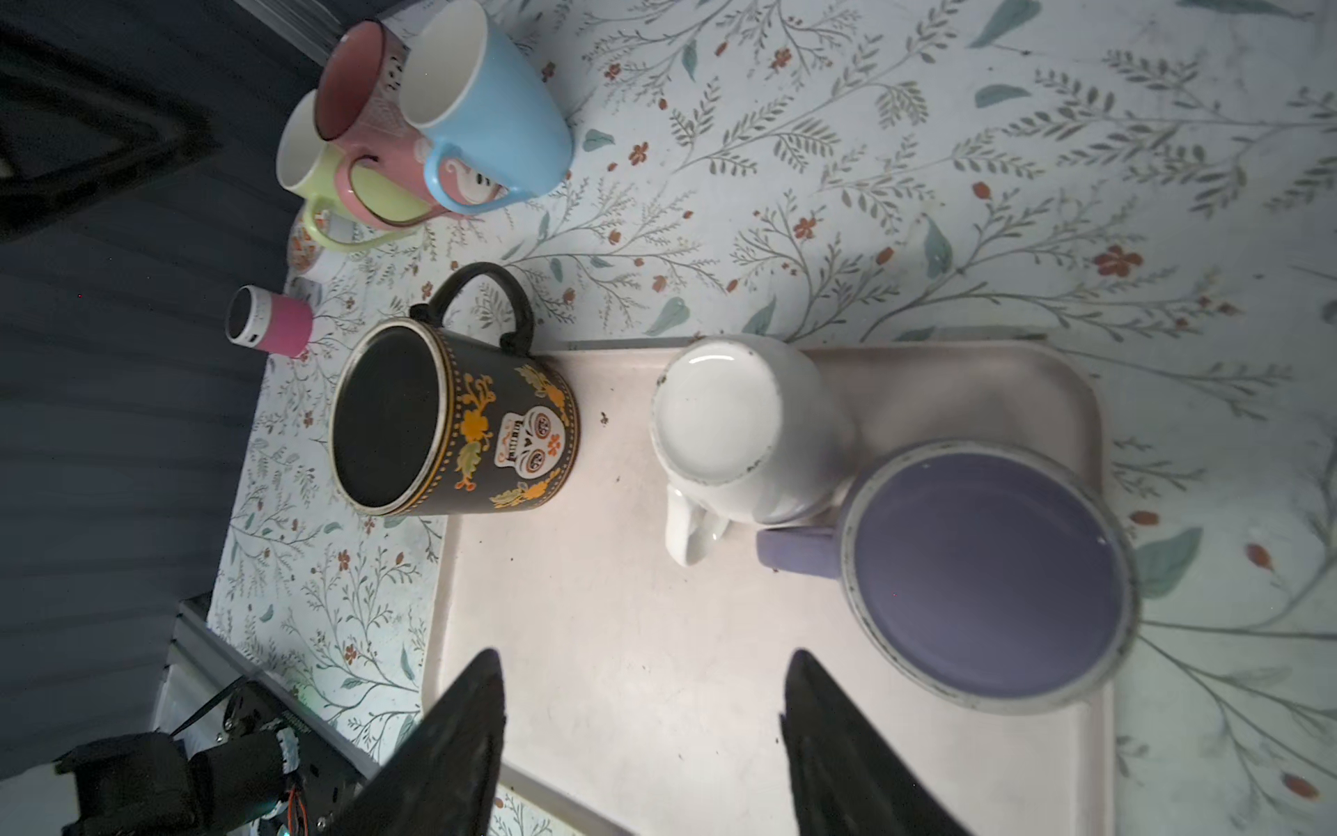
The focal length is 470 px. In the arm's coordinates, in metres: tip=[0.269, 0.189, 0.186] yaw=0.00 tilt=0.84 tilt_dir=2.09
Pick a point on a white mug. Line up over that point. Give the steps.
White mug: pixel (754, 437)
Going straight down, the gripper lands at: (801, 583)
Error right in the image ≈ 0.007 m (measured parallel to the ground, though from here the point appears left of the landing spot)
Error up in the image ≈ 0.055 m
Image right, in the arm's axes = (cos(yaw), sin(yaw)) = (cos(0.00), sin(0.00)) = (1.000, 0.000)
Image up, in the arm's axes = (-sin(yaw), cos(yaw)) = (0.000, 1.000)
Move = error right × image right + error up × image up = 0.007 × (1.000, 0.000) + 0.055 × (0.000, 1.000) = (0.007, 0.055) m
Goal = tip + move = (0.269, 0.189) + (0.007, 0.055) = (0.276, 0.244) m
Distance to move = √(0.007² + 0.055²) = 0.055 m
Lined up already (within 0.02 m)? 0.055 ≥ 0.02, so no
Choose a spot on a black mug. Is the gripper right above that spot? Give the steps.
Black mug: pixel (452, 419)
Going straight down, the gripper lands at: (801, 583)
Error right in the image ≈ -0.143 m
Error up in the image ≈ 0.076 m
Image right, in the arm's axes = (cos(yaw), sin(yaw)) = (cos(0.00), sin(0.00)) = (1.000, 0.000)
Image up, in the arm's axes = (-sin(yaw), cos(yaw)) = (0.000, 1.000)
Move = error right × image right + error up × image up = -0.143 × (1.000, 0.000) + 0.076 × (0.000, 1.000) = (-0.143, 0.076) m
Goal = tip + move = (0.269, 0.189) + (-0.143, 0.076) = (0.126, 0.265) m
Distance to move = √((-0.143)² + 0.076²) = 0.162 m
Lined up (within 0.02 m)? 0.162 ≥ 0.02, so no
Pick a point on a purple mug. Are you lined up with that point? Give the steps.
Purple mug: pixel (977, 552)
Going straight down, the gripper lands at: (801, 583)
Error right in the image ≈ 0.069 m
Error up in the image ≈ 0.019 m
Image right, in the arm's axes = (cos(yaw), sin(yaw)) = (cos(0.00), sin(0.00)) = (1.000, 0.000)
Image up, in the arm's axes = (-sin(yaw), cos(yaw)) = (0.000, 1.000)
Move = error right × image right + error up × image up = 0.069 × (1.000, 0.000) + 0.019 × (0.000, 1.000) = (0.069, 0.019) m
Goal = tip + move = (0.269, 0.189) + (0.069, 0.019) = (0.338, 0.208) m
Distance to move = √(0.069² + 0.019²) = 0.072 m
Lined up (within 0.02 m)? 0.072 ≥ 0.02, so no
